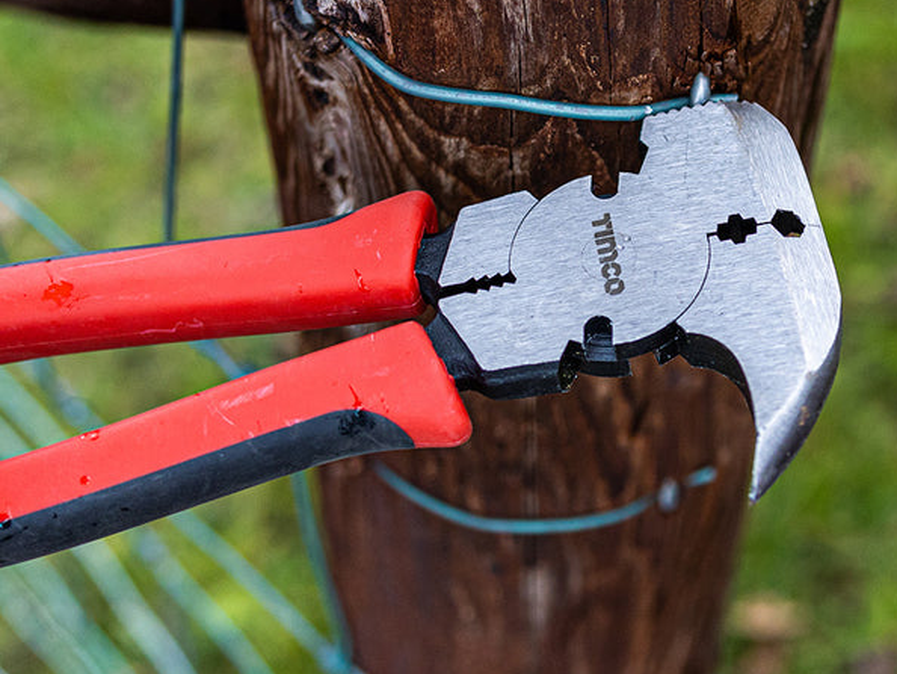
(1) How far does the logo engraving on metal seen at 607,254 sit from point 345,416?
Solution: 65mm.
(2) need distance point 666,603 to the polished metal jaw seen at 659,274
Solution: 190mm.
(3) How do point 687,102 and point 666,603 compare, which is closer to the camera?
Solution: Point 687,102.
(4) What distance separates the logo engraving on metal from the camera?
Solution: 362mm.
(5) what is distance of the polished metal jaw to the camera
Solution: 360mm.
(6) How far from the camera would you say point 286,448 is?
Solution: 360mm.
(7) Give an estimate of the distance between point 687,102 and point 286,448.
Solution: 113mm.
